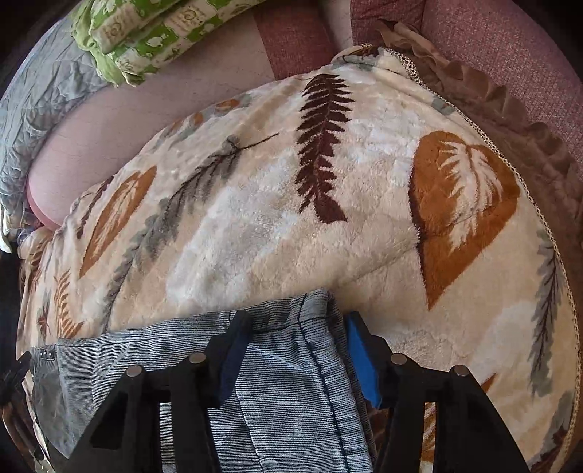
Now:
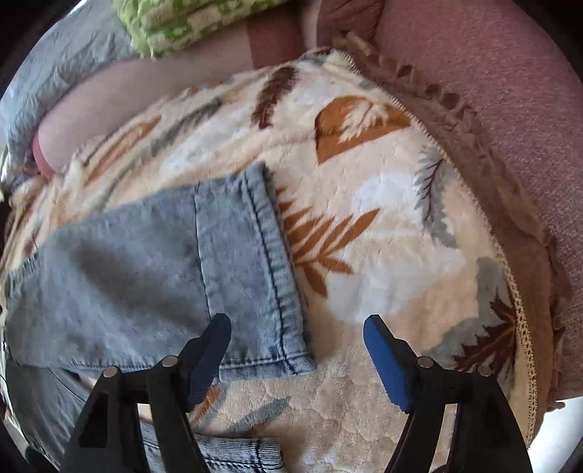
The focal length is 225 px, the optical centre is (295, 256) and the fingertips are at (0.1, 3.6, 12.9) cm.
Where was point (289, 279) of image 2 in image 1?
out of view
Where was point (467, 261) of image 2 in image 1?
[552, 403]
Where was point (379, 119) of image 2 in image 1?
[494, 191]
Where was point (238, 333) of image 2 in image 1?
out of view
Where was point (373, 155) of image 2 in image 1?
[495, 275]
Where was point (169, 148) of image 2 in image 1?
[173, 248]
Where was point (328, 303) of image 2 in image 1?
out of view
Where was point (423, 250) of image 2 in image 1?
[520, 412]
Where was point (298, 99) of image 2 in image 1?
[366, 144]
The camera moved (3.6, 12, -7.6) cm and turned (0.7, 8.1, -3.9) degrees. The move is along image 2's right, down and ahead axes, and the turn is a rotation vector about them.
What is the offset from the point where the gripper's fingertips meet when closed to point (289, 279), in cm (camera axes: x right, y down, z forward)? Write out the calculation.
Same point in image 1: out of view, so can't triangulate
Depth ≈ 14.8 cm
Right of the camera = (x - centre x) · depth / focal length = (289 - 295) · 14.8 / 225 = -0.4 cm
Down from the camera = (y - centre y) · depth / focal length = (279 - 256) · 14.8 / 225 = 1.5 cm
Offset = (right, down, depth) - fingertips = (-0.4, 1.5, 14.8) - (0.1, 3.6, 12.9) = (-0.5, -2.1, 1.9) cm
Is that point where the fingertips would close? no
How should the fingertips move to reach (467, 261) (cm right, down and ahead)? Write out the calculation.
Same point in image 1: (552, 403)
Lens distortion: too large to triangulate
Depth ≈ 14.4 cm
Right of the camera ≈ 14.1 cm
Down from the camera ≈ 0.4 cm
Offset = (right, down, depth) - fingertips = (14.1, 0.4, 14.4) - (0.1, 3.6, 12.9) = (14.0, -3.2, 1.5) cm
Is that point where the fingertips would close? no
